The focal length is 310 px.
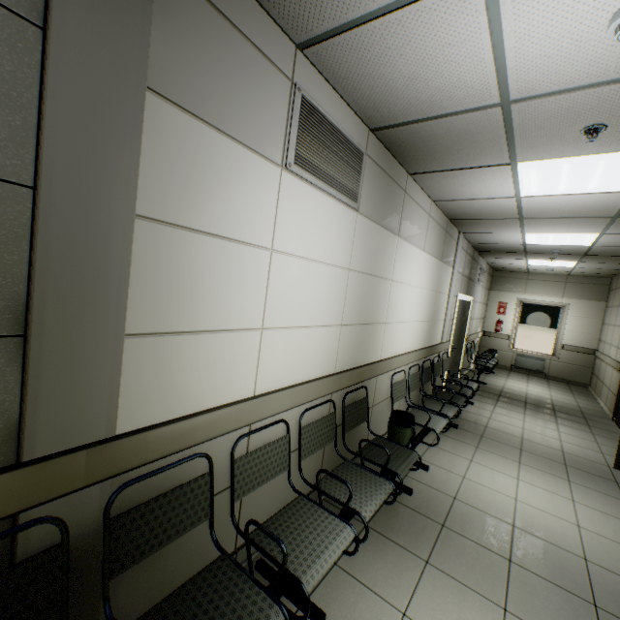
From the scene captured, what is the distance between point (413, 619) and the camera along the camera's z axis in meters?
1.88

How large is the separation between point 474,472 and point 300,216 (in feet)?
11.8

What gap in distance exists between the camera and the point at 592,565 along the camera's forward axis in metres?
2.49

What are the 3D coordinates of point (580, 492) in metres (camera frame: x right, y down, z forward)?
(3.08, 2.08, 3.53)

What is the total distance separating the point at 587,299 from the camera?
9.31m

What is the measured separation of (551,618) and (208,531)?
2.27 metres

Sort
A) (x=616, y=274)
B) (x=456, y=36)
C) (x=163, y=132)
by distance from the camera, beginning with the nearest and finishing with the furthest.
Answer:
(x=163, y=132) → (x=456, y=36) → (x=616, y=274)

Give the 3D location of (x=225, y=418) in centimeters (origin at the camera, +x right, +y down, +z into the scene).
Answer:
(-48, 62, 176)

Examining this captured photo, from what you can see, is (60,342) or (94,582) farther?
(94,582)

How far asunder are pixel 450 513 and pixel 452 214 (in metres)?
3.94

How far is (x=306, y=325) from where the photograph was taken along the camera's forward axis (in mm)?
2346

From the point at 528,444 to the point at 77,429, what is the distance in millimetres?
5661

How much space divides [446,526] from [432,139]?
3348mm

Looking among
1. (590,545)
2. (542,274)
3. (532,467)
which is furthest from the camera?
(542,274)

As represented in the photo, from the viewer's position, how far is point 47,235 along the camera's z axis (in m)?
1.03

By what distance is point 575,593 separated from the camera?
2.21m

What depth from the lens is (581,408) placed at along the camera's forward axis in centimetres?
701

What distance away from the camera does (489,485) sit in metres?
3.42

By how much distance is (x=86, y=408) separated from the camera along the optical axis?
1.20 m

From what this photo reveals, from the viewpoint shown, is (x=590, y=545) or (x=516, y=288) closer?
(x=590, y=545)

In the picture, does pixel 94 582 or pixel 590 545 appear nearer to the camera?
pixel 94 582

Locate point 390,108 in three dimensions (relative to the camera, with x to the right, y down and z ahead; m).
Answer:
(0.59, -1.49, 2.28)

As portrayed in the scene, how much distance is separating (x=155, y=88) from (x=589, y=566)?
4281 mm
